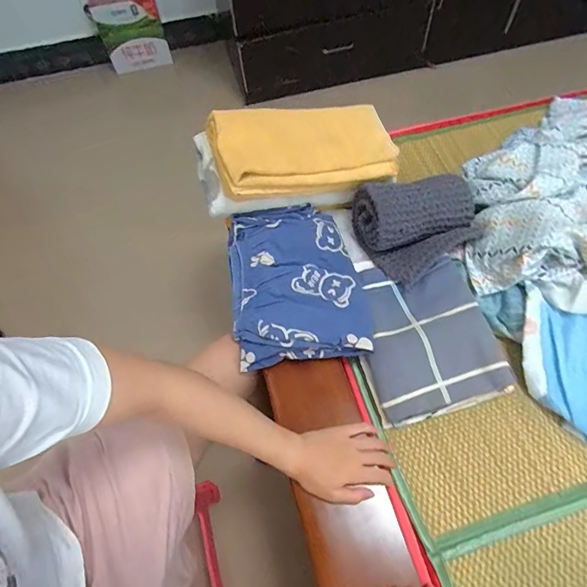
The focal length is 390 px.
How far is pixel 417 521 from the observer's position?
1.673 feet

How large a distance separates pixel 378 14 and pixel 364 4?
8.8 cm

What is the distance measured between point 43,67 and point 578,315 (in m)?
2.04

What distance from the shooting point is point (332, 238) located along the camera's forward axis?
69.5 cm

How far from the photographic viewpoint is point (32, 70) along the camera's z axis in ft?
5.29

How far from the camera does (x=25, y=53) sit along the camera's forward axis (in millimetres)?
1503

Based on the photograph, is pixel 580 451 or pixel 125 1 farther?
pixel 125 1

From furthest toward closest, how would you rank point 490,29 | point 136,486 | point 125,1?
point 490,29, point 125,1, point 136,486

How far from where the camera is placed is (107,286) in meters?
0.94

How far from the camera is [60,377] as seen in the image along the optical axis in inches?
10.94

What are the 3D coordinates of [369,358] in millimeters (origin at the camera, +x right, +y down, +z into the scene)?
(113, 96, 578)

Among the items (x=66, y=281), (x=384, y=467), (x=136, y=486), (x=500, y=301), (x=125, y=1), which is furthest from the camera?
(x=125, y=1)

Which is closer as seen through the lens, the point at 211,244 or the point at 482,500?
the point at 482,500

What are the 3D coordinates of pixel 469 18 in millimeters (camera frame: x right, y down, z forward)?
(731, -1141, 1609)

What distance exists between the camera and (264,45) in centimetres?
150.2

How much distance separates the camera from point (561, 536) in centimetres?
50.2

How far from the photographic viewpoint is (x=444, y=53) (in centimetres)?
176.2

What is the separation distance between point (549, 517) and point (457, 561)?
138 millimetres

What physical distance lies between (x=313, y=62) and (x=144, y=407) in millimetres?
1639

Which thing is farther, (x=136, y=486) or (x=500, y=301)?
(x=500, y=301)

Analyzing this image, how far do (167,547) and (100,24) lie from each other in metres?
1.90

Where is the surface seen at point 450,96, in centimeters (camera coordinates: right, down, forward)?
(78.8, -98.9, 195.3)

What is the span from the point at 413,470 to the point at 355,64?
166.1 cm
